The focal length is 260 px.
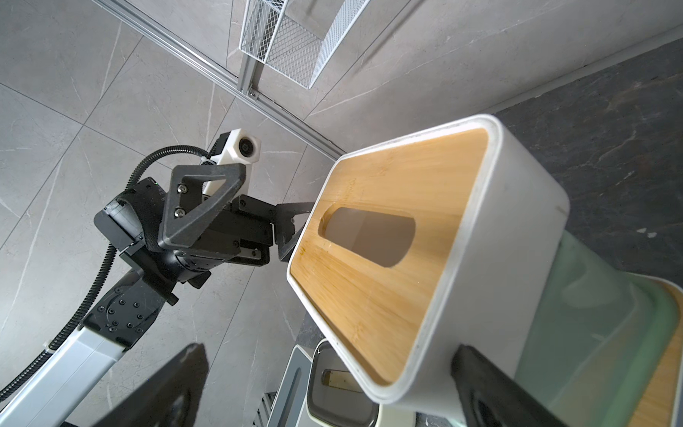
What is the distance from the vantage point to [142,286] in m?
0.278

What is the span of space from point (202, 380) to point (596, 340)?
0.644 ft

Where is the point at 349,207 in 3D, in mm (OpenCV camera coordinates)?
(5, -4, 198)

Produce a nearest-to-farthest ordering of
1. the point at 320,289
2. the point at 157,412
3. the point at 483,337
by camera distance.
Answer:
1. the point at 157,412
2. the point at 483,337
3. the point at 320,289

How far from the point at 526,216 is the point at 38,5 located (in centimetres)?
98.1

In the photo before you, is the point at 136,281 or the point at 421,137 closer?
the point at 421,137

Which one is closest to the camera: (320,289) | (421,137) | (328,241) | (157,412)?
(157,412)

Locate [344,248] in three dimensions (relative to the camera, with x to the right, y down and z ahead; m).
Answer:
(0.001, 0.021, 0.170)

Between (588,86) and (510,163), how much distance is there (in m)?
0.376

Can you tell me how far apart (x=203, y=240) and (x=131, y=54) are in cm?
69.8

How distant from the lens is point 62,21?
0.567m

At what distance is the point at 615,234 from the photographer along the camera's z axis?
0.849ft

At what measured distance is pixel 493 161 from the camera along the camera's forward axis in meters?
0.095

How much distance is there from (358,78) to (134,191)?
465mm

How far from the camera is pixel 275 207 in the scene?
1.020 ft

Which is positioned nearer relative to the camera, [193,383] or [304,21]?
[193,383]

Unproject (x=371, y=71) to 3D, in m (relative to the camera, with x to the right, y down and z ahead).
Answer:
(0.061, -0.275, 0.529)

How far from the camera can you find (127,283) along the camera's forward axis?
0.276 meters

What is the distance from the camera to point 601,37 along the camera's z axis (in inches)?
13.17

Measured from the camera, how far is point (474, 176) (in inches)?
3.94

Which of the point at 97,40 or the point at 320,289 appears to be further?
the point at 97,40

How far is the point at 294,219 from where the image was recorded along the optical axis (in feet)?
0.998

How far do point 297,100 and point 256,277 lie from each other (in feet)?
1.610
